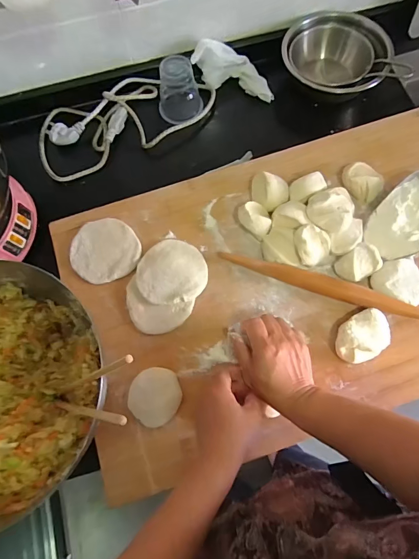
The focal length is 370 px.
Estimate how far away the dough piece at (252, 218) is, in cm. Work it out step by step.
Edge pixels: (238, 207), (268, 232)
Actual span ≈ 5.5 cm
Apparent span = √((268 - 238)² + (232 - 207)²) = 39 px
Distance from the camera = focal length × actual span / apparent span = 370 × 5.5 / 39 = 52.2 cm
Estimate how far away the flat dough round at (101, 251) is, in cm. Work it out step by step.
Edge pixels: (69, 251), (142, 251)
Actual span ≈ 10.5 cm
Apparent span = 142 - 69 = 73 px
Distance from the camera = focal length × actual span / apparent span = 370 × 10.5 / 73 = 53.2 cm
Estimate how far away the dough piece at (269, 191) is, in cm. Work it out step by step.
Edge pixels: (269, 172), (269, 212)
Actual span ≈ 5.8 cm
Apparent span = 212 - 172 = 40 px
Distance from the camera = focal length × actual span / apparent span = 370 × 5.8 / 40 = 53.6 cm
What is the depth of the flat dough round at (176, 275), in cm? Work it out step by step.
Edge pixels: (134, 275), (208, 275)
Actual span ≈ 10.3 cm
Apparent span = 208 - 134 = 74 px
Distance from the camera = focal length × actual span / apparent span = 370 × 10.3 / 74 = 51.5 cm
